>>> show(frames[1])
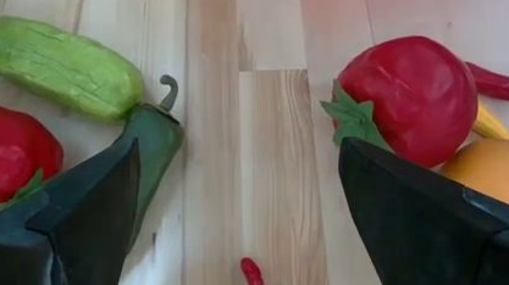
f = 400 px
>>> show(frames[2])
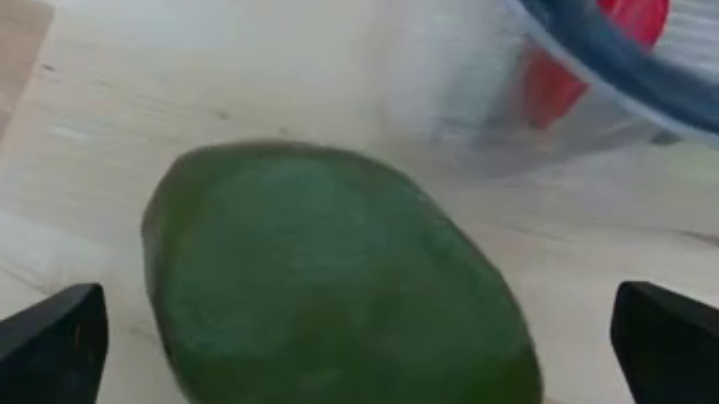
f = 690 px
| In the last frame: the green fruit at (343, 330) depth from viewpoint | 10 cm |
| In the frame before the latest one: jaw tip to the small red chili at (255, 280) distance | 12 cm |
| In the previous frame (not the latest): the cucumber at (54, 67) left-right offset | 10 cm left |
